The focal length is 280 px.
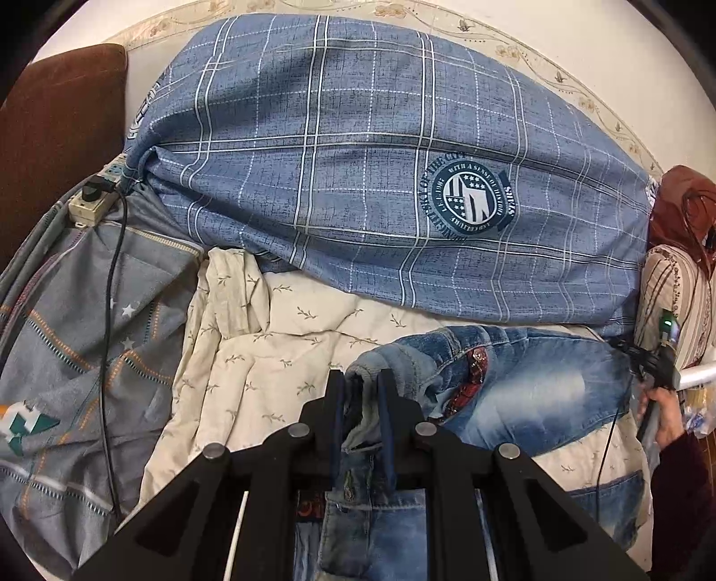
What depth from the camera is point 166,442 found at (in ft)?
0.668

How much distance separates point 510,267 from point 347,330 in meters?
0.290

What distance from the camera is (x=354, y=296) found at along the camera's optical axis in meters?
0.365

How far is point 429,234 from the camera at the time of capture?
0.356 m

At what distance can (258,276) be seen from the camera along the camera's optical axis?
328mm

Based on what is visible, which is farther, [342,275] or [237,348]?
[342,275]

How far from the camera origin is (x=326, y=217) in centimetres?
32.5

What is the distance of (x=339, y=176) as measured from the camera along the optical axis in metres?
0.342

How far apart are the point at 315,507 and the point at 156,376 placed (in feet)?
0.692

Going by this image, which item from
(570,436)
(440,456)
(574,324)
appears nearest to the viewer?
(440,456)

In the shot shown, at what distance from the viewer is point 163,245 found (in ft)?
0.945

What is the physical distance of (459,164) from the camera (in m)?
0.343

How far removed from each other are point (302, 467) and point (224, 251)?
0.307 meters

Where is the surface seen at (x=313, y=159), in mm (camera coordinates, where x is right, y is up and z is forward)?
(-58, 201, 332)

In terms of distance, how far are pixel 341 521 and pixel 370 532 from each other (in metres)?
0.028

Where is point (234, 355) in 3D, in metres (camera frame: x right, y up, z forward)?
(-0.149, -0.060, 0.309)

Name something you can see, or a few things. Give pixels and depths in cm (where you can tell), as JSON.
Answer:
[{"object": "big blue plaid pillow", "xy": [358, 157], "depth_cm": 33.7}, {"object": "faded blue denim pants", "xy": [528, 393]}, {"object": "cream leaf-print quilt", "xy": [269, 358], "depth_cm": 31.7}]

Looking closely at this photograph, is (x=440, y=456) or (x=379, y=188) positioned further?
(x=379, y=188)
